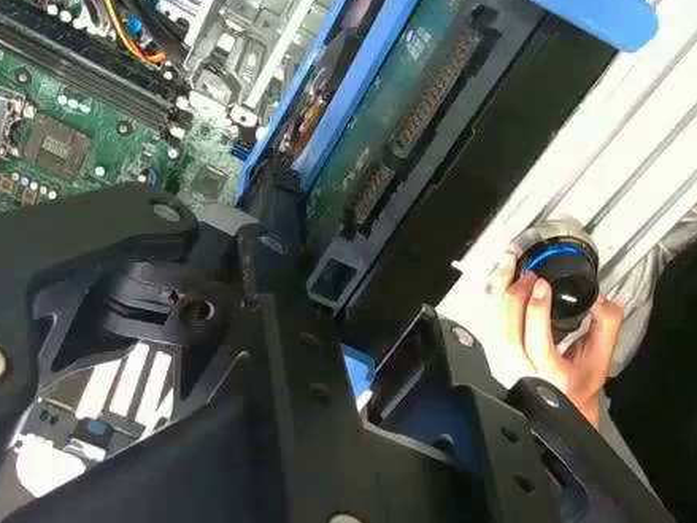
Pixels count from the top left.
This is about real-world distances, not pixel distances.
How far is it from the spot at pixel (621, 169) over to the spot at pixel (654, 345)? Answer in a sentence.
As the crow flies, the spot at pixel (621, 169) to the spot at pixel (654, 345) is 303 mm.
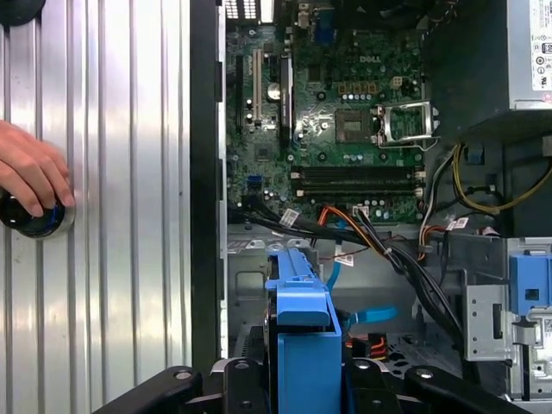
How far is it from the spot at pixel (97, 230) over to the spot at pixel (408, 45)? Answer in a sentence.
As the crow flies, the spot at pixel (97, 230) to the spot at pixel (408, 45) is 453 mm.
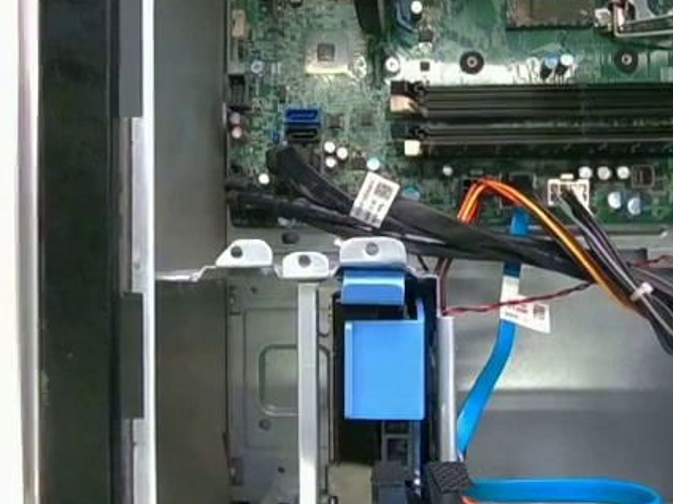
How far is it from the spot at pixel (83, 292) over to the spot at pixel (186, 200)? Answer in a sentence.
As the crow flies, the spot at pixel (83, 292) to the spot at pixel (186, 200) is 92 mm.
